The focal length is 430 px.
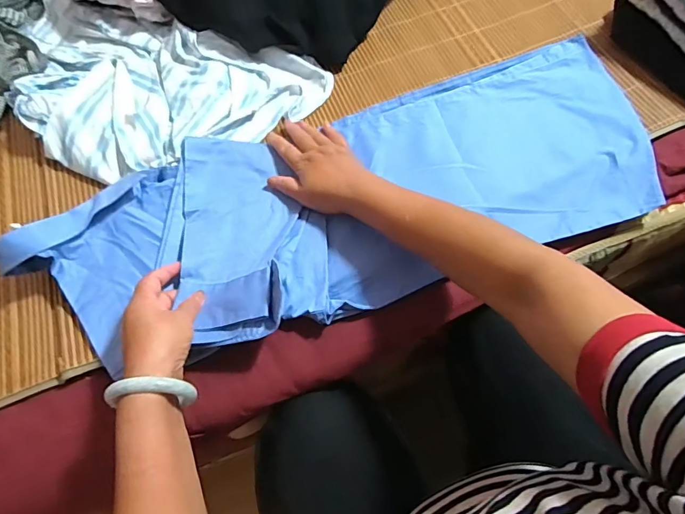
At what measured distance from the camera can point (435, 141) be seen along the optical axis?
56.3 cm

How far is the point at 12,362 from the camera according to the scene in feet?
1.637

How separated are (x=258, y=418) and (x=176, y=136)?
0.389 metres

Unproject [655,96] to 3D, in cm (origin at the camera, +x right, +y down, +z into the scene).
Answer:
(42.9, -22.0, 55.1)

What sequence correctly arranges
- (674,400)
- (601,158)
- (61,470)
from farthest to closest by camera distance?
(601,158) → (61,470) → (674,400)

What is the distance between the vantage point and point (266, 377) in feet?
1.591

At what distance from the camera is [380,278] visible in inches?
19.42

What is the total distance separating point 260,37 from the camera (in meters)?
0.614

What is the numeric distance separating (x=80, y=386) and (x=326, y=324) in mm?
271

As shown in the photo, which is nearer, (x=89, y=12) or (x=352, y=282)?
(x=352, y=282)

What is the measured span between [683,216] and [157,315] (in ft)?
2.062

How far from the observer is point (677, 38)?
21.37 inches

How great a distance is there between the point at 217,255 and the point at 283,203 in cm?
10.2

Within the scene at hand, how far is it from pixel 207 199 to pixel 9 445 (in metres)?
0.329

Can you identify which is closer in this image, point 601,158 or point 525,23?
point 601,158

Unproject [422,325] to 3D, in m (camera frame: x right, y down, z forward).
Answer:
(0.107, 0.091, 0.559)

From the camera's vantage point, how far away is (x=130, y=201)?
1.794 feet

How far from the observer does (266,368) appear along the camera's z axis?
1.587 ft

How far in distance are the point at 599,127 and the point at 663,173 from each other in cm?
9.9

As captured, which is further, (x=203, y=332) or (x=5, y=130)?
(x=5, y=130)

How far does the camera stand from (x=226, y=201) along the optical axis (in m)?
0.554

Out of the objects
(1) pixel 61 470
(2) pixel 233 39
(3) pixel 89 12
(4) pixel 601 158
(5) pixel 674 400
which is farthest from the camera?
(3) pixel 89 12

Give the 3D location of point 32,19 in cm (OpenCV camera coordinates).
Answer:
(-49.3, -38.1, 73.1)
